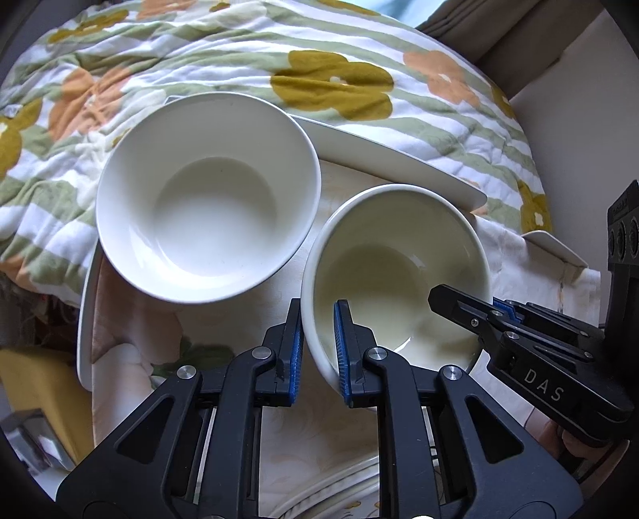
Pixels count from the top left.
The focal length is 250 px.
depth of the point at 521,169 (millimeters): 628
dist the point at 521,169 to the point at 162,275 (millimeters): 1006
the point at 449,359 z distance from camera (millimeters): 132
